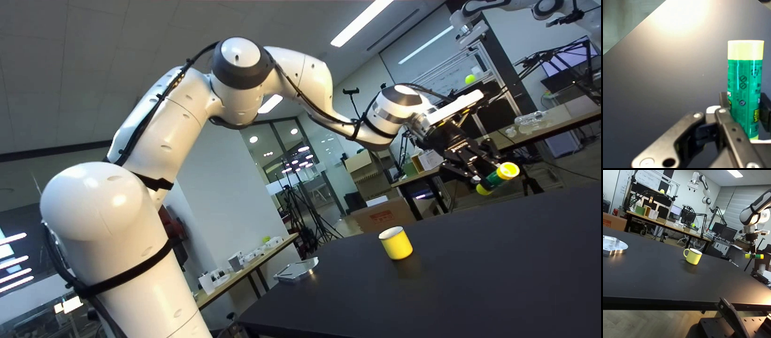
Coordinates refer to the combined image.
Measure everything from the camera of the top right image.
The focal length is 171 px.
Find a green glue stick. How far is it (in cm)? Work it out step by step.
Location: (745, 89)
Edge pixels: (727, 89), (760, 90)
Span in the image = sqrt((760 - 727)^2 + (90 - 89)^2) = 33 px
True span ≈ 2.9 cm
Depth = focal length * true span / span in the image = 171 * 2.9 / 33 = 15.0 cm
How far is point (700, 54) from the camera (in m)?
0.398
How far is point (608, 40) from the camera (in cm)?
131.6
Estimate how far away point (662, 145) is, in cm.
9.0
